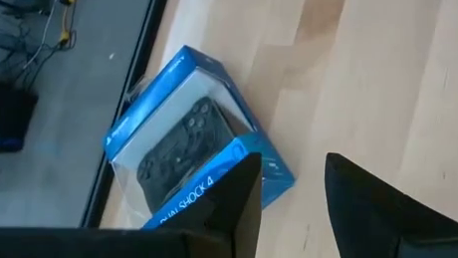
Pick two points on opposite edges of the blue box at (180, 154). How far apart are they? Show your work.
Actual size ≈ 17.7 cm
Endpoints: (123, 191), (249, 110)
Apparent size = √((249 − 123)² + (191 − 110)²) = 150 px
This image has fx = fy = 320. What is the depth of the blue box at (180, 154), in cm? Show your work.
Depth = focal length × actual size / apparent size = 320 × 17.7 / 150 = 37.8 cm
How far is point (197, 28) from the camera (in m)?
0.45
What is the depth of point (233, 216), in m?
0.07
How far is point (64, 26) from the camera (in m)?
2.38
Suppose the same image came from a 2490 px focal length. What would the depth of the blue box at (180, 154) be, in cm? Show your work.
Depth = focal length × actual size / apparent size = 2490 × 17.7 / 150 = 293.8 cm
